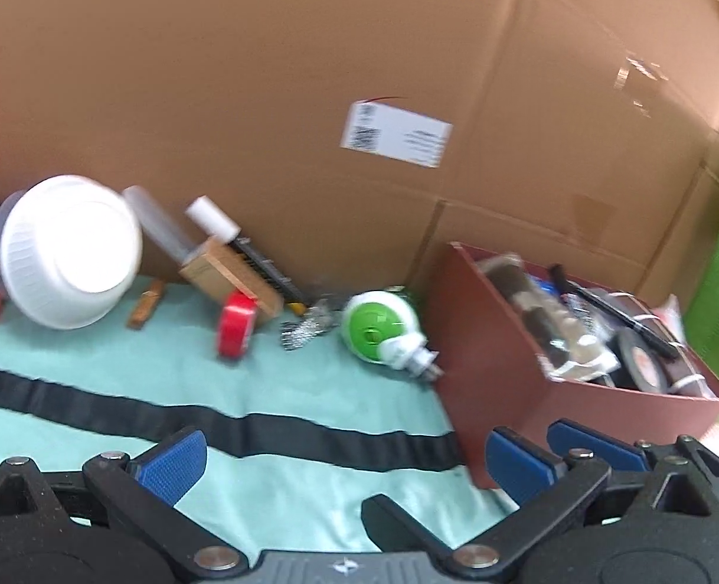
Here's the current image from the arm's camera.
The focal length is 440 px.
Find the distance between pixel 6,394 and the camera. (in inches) about 8.2 in
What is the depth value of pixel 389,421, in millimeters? about 316 mm
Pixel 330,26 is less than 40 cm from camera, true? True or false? true
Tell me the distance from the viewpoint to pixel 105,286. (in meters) about 0.266 m
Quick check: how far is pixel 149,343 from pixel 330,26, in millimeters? about 272 mm
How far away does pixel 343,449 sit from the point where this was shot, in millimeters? about 278 mm
